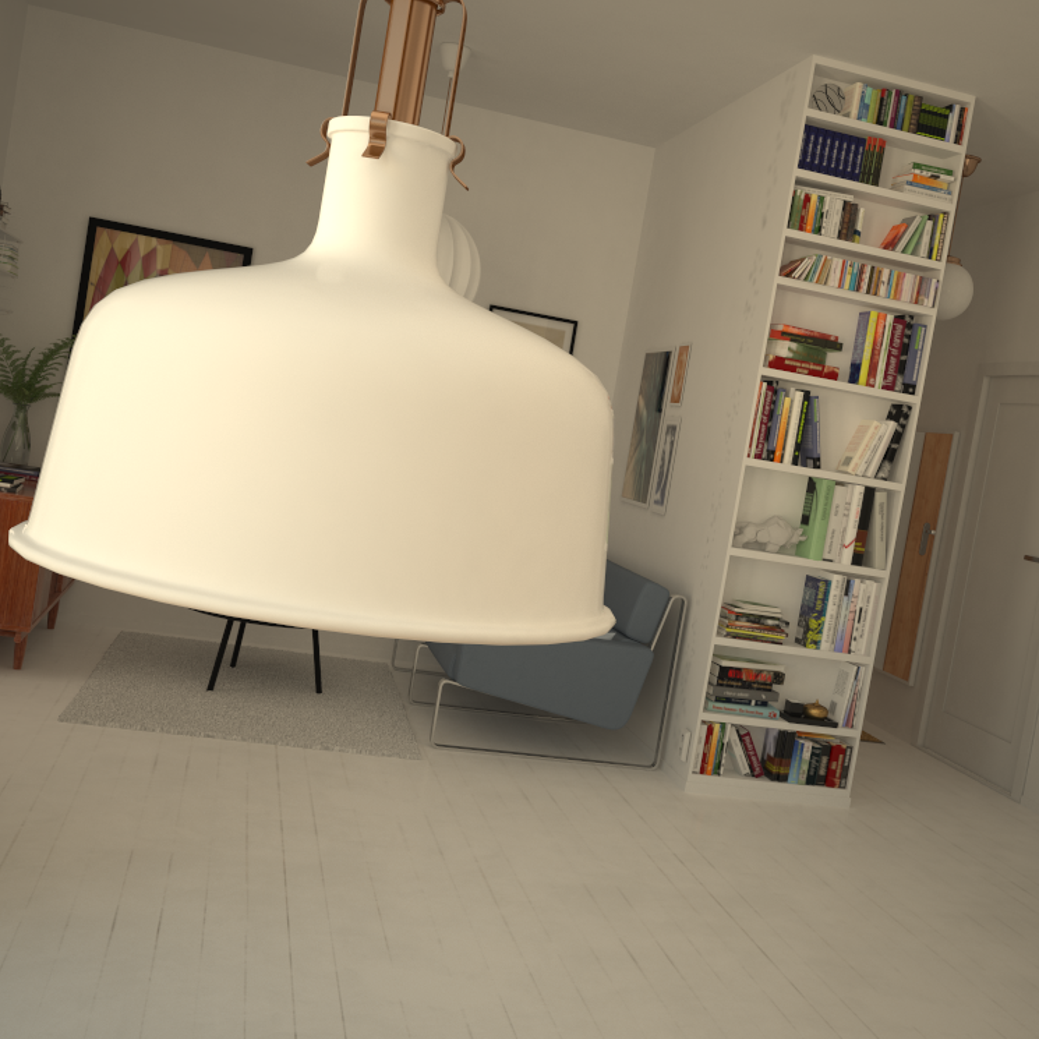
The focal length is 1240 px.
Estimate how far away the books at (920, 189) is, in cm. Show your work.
Edges: (891, 184), (951, 194)
Real size ≈ 24.8 cm
Size in the image = √((951 - 891)² + (194 - 184)²) = 61 px
Depth = focal length × real size / size in the image = 1240 × 24.8 / 61 = 504.1 cm
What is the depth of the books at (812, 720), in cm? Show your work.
Edges: (780, 716), (837, 724)
Real size ≈ 23.4 cm
Size in the image = √((837 - 780)² + (724 - 716)²) = 58 px
Depth = focal length × real size / size in the image = 1240 × 23.4 / 58 = 500.3 cm
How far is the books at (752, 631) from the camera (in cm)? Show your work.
Edges: (718, 628), (787, 636)
Real size ≈ 28.2 cm
Size in the image = √((787 - 718)² + (636 - 628)²) = 69 px
Depth = focal length × real size / size in the image = 1240 × 28.2 / 69 = 506.8 cm
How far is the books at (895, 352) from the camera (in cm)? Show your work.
Edges: (900, 315), (887, 390)
Real size ≈ 31.4 cm
Size in the image = √((900 - 887)² + (390 - 315)²) = 76 px
Depth = focal length × real size / size in the image = 1240 × 31.4 / 76 = 512.3 cm
